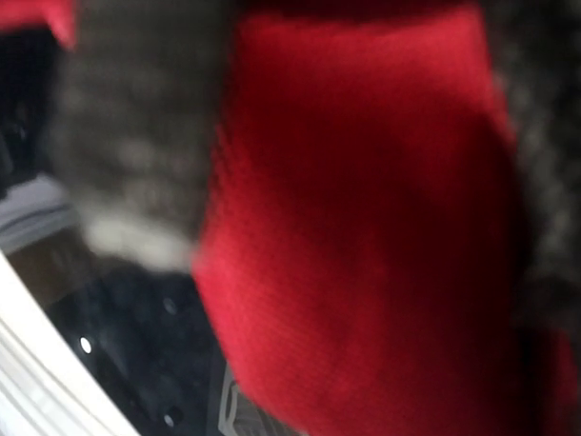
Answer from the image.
[INFO] depth reading for the spot at pixel (42, 378): 20.4 cm
[INFO] straight-line distance the spot at pixel (455, 320) to the spot at pixel (74, 350): 15.5 cm
[INFO] distance camera to the spot at pixel (509, 267): 6.2 cm
[INFO] depth of the spot at pixel (490, 237): 6.2 cm
[INFO] lens-to-spot at pixel (74, 350) distance: 17.1 cm
